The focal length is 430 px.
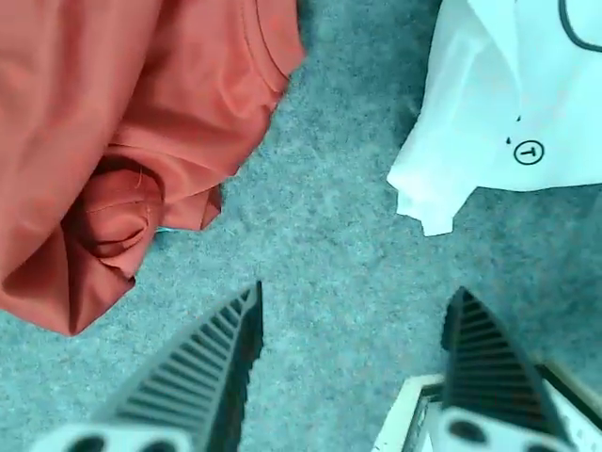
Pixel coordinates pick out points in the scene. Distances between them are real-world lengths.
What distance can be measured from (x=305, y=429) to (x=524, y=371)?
0.621 feet

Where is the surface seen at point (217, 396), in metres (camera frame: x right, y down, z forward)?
(-0.015, 0.035, 0.085)

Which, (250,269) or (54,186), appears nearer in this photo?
(54,186)

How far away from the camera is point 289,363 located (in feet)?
0.780

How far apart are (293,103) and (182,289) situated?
4.46 inches

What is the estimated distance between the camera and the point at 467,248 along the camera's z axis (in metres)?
0.210

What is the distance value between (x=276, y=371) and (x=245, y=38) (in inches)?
6.76

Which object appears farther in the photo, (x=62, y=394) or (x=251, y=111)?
(x=62, y=394)

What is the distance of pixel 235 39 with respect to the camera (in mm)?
161

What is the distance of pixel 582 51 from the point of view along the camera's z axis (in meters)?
0.181

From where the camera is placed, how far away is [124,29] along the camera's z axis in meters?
0.141

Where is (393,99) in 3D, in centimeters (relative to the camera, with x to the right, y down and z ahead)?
(4.5, -5.5, 19.1)

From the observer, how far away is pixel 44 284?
0.162m

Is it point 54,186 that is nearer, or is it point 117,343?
point 54,186

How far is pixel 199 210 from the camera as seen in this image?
188mm

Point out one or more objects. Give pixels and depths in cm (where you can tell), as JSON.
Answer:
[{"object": "red shirt", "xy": [114, 141], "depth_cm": 16.0}, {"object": "white sleeve", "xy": [470, 141]}]

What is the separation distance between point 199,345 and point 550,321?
19.6 cm

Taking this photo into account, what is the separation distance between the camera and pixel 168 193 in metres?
0.172
